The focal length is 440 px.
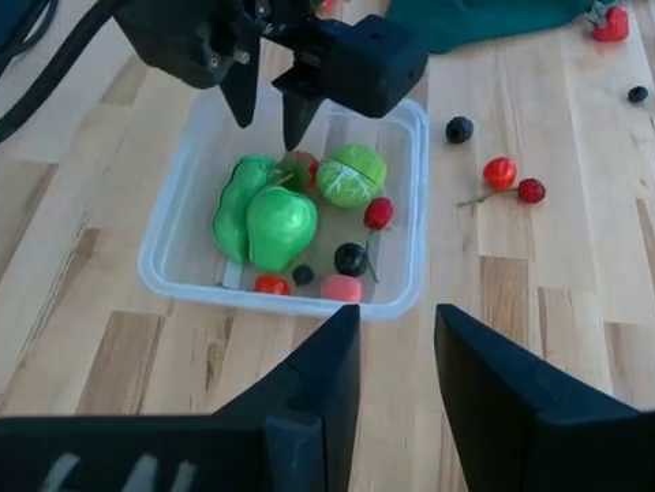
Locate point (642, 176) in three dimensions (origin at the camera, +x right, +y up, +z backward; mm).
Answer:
(278, 61, -369)

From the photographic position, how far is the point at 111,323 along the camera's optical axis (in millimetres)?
330

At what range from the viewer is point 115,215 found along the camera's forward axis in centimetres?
37.2

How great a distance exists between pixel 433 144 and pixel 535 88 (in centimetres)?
13.1

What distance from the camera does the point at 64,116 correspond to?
0.42 meters

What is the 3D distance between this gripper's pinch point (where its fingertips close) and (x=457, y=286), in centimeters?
23.7

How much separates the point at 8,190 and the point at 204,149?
166 millimetres

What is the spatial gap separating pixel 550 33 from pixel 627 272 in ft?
0.93

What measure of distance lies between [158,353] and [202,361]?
0.105 ft

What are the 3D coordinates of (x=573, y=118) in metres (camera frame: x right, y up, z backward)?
(0.234, 0.122, -0.403)

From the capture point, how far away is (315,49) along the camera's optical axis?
0.738 ft

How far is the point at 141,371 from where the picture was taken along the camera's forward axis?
313 mm

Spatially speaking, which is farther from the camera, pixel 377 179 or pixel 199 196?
pixel 199 196

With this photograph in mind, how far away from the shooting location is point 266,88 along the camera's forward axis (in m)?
0.42

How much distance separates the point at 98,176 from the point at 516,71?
406mm

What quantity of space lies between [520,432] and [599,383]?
0.29m

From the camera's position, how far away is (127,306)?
0.34 meters

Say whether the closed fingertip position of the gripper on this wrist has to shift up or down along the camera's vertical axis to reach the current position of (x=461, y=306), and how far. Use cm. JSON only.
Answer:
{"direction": "down", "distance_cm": 2.6}

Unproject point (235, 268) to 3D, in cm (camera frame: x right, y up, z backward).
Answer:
(-7.0, -1.7, -34.3)

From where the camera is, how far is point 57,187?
0.39 m

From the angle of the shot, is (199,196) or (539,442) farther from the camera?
(199,196)

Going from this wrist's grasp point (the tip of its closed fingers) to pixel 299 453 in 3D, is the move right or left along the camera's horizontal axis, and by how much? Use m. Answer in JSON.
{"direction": "left", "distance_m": 0.021}

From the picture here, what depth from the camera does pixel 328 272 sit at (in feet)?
1.12

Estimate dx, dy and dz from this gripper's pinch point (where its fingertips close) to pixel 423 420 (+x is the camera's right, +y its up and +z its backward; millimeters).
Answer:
(46, -97, -181)

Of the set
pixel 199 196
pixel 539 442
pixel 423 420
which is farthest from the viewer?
pixel 199 196

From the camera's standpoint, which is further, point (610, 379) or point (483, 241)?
point (483, 241)

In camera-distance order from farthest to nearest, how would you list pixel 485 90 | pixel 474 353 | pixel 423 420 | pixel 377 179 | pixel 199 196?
pixel 485 90, pixel 199 196, pixel 377 179, pixel 423 420, pixel 474 353
